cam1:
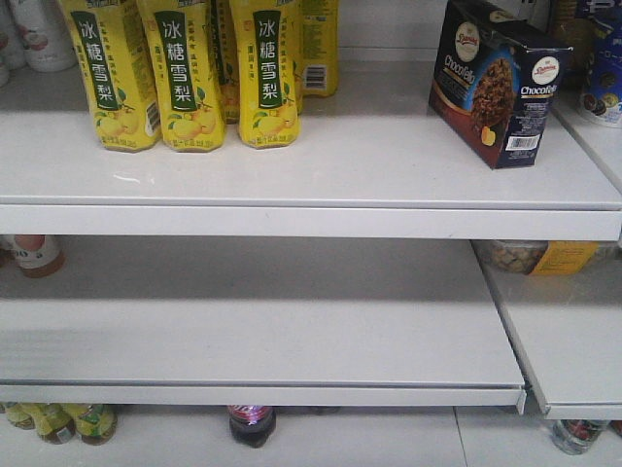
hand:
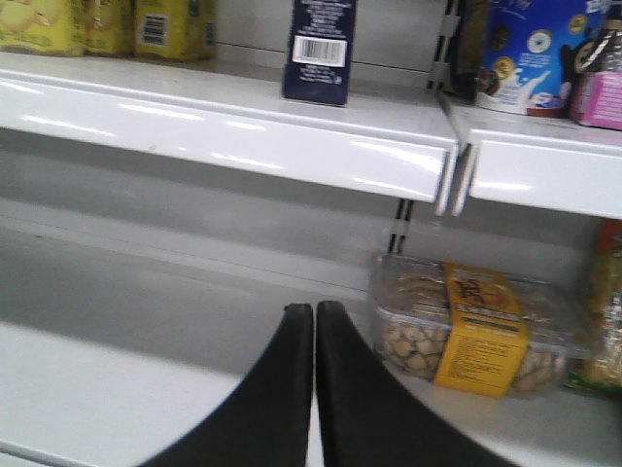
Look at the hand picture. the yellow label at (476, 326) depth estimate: 0.467 metres
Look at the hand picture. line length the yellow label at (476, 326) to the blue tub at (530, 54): 0.256 metres
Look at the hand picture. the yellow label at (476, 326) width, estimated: 0.074 metres
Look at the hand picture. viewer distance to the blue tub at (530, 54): 0.337 metres
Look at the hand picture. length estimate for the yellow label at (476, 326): 0.145 metres
